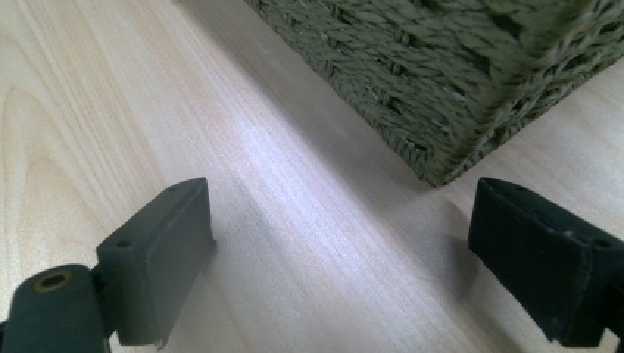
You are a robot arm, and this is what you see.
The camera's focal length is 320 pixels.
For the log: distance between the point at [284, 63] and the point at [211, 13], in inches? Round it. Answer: Approx. 2 in
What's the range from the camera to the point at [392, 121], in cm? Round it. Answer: Approx. 10 cm
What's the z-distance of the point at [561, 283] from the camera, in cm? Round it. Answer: Approx. 6 cm
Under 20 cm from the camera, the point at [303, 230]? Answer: Yes
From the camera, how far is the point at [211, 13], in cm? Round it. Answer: Approx. 15 cm
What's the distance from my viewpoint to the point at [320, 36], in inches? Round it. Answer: Approx. 5 in
